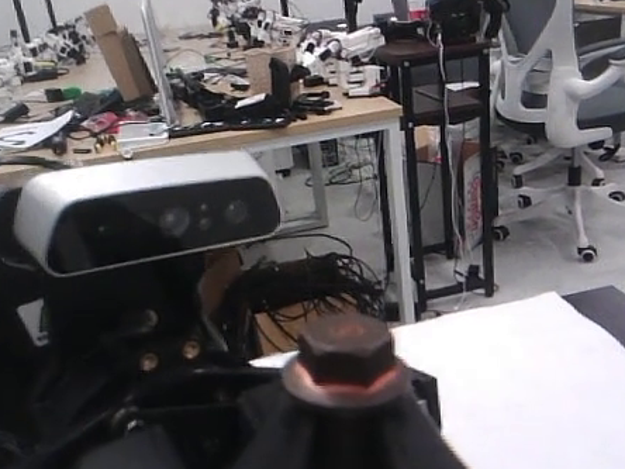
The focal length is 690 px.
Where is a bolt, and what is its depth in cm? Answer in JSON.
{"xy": [346, 348], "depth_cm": 10.5}
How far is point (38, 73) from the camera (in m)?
2.623
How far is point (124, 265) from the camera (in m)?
0.205
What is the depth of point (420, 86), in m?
2.157
